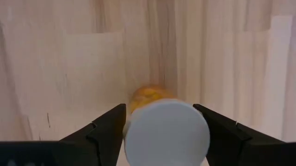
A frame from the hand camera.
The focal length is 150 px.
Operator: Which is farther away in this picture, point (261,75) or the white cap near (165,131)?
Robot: point (261,75)
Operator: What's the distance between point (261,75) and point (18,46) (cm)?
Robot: 22.2
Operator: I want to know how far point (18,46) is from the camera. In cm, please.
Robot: 12.2
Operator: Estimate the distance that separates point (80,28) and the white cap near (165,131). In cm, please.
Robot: 10.7
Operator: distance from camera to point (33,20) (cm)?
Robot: 12.0
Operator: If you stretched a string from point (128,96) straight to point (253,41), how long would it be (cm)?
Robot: 13.0
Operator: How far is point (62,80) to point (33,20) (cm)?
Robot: 5.2
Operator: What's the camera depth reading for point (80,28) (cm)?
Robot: 12.4
